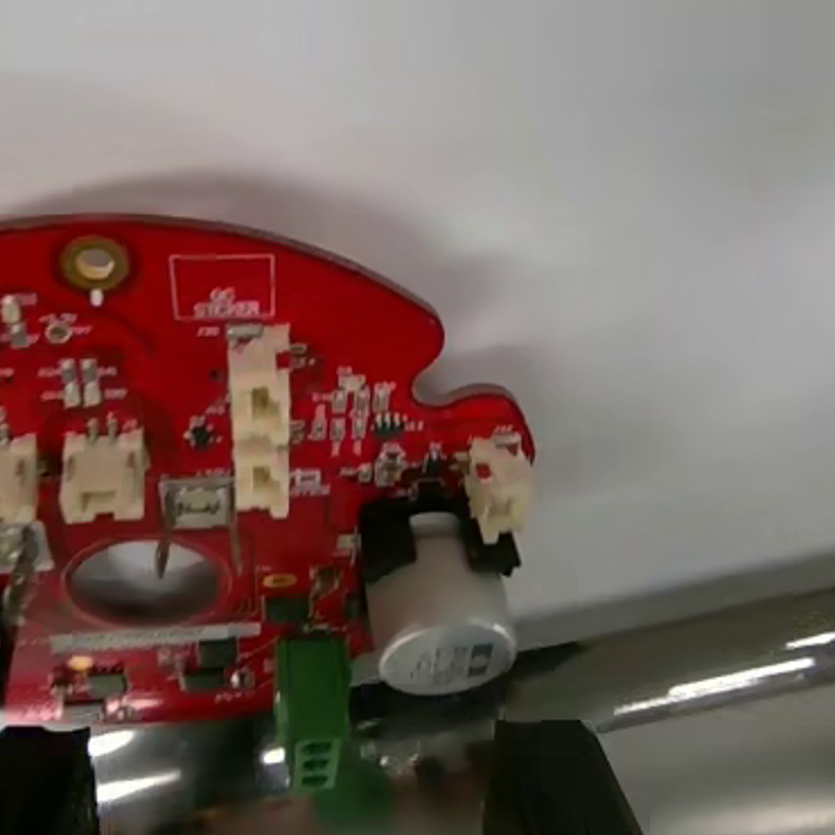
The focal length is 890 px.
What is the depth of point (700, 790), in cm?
12.3
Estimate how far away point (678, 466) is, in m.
0.12
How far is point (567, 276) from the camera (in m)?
0.10
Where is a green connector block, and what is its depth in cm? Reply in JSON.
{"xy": [312, 682], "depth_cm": 11.8}
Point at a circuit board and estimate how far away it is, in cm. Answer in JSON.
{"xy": [247, 427], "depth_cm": 8.5}
